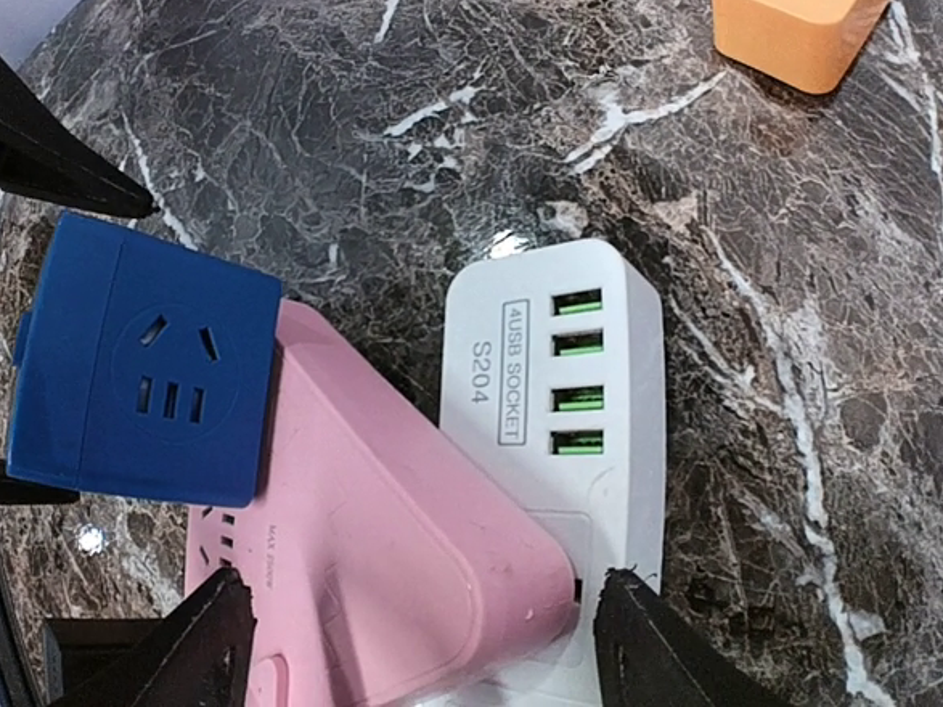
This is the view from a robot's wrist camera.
If I put my fingers on the left side of the blue cube adapter, from the camera's view, are they between the blue cube adapter and the white power strip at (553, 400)?
No
If the gripper's shell got scuffed by the blue cube adapter, which side, left or right in the camera's view, would the scuff most likely be on?
Left
